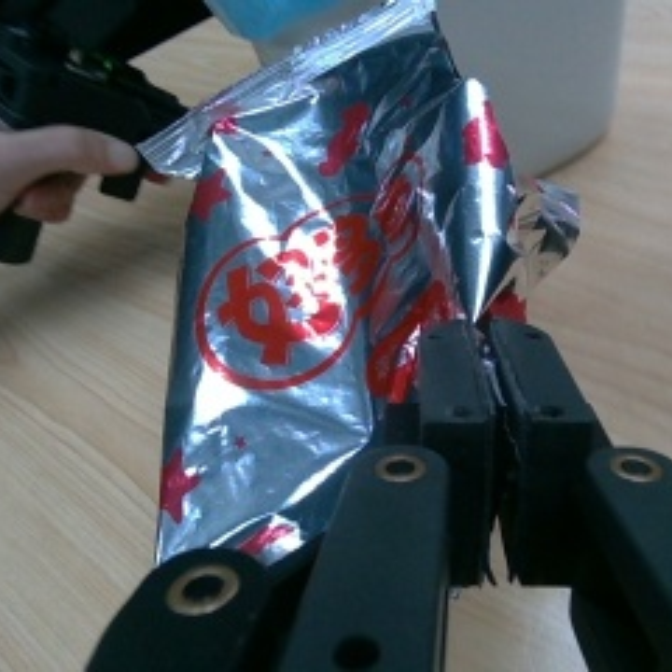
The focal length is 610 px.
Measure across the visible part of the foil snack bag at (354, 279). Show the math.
Actual size ≈ 7.7 cm
Opposite edges: (180, 287), (521, 273)
Size in the image = √((521 - 180)² + (287 - 273)²) = 341 px
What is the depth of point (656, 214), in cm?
28.9
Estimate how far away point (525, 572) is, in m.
0.081
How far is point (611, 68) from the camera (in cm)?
31.4
